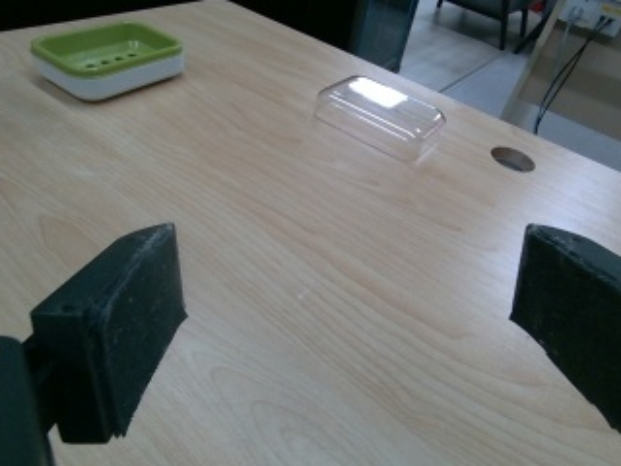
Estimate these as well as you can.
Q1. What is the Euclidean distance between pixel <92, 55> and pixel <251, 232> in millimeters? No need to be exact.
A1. 311

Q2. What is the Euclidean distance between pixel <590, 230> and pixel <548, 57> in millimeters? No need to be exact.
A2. 1259

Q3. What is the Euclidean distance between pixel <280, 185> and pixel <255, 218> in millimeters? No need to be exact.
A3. 49

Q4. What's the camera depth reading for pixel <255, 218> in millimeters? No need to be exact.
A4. 332

